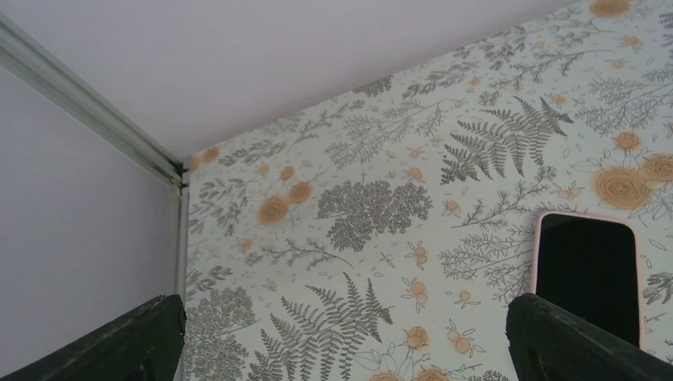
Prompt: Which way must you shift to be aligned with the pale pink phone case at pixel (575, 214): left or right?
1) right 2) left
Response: 1) right

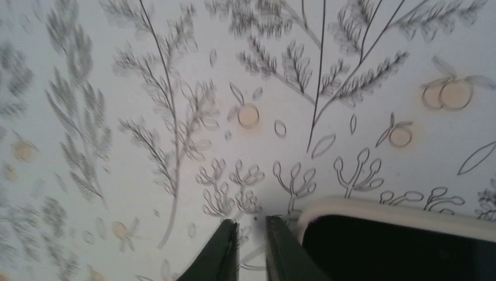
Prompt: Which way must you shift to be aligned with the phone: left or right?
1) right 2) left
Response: 1) right

